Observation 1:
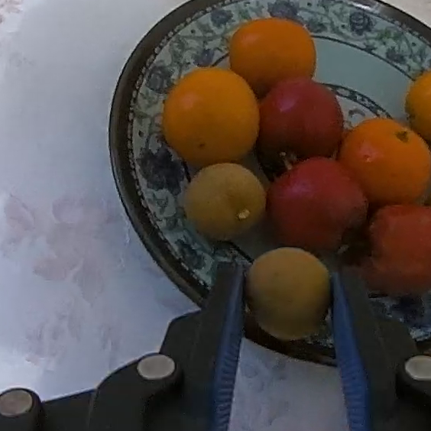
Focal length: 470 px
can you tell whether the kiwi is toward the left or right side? right
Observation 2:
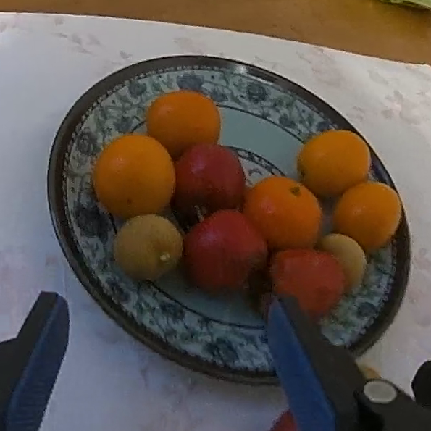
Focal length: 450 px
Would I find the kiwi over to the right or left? left
